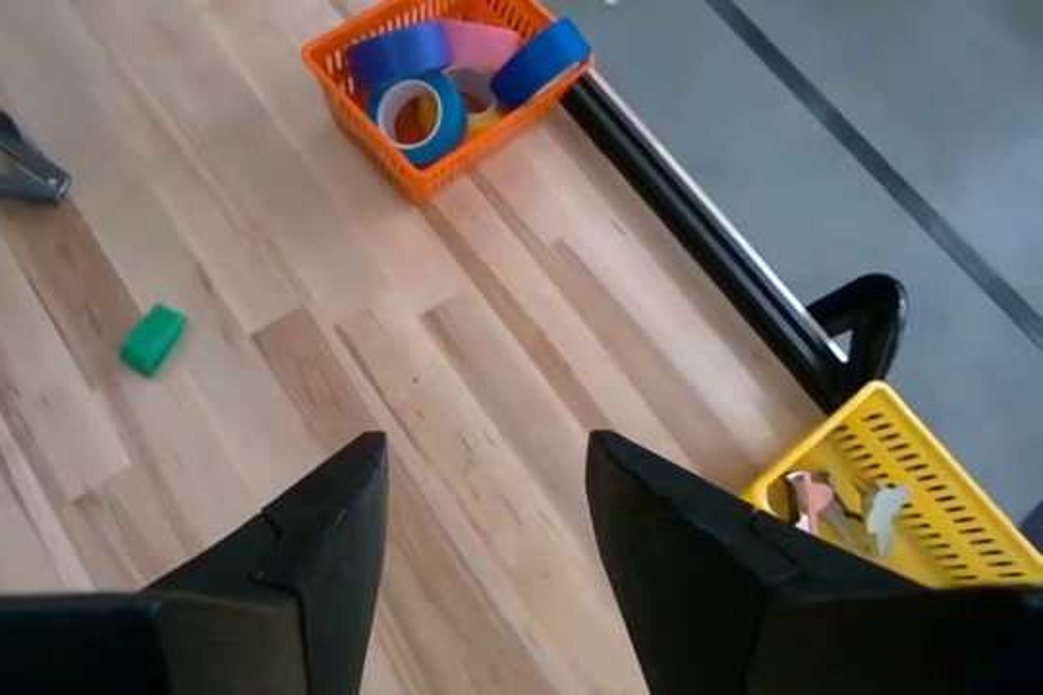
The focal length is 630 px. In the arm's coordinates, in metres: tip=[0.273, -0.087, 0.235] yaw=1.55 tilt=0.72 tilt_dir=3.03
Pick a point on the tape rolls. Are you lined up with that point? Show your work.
Tape rolls: pixel (435, 87)
Spot straight below the gripper: (419, 541)
Offset right in the picture ≈ 0.003 m
Offset up in the picture ≈ 0.255 m
Picture right, in the arm's axes = (cos(yaw), sin(yaw)) = (cos(1.55), sin(1.55)) = (0.021, 1.000)
Picture up, in the arm's axes = (-sin(yaw), cos(yaw)) = (-1.000, 0.021)
Move = offset right × picture right + offset up × picture up = 0.003 × (0.021, 1.000) + 0.255 × (-1.000, 0.021) = (-0.255, 0.008) m
Goal = tip + move = (0.273, -0.087) + (-0.255, 0.008) = (0.018, -0.079) m
Length of the move = √((-0.255)² + 0.008²) = 0.255 m
Lined up (within 0.02 m)? 0.255 ≥ 0.02, so no
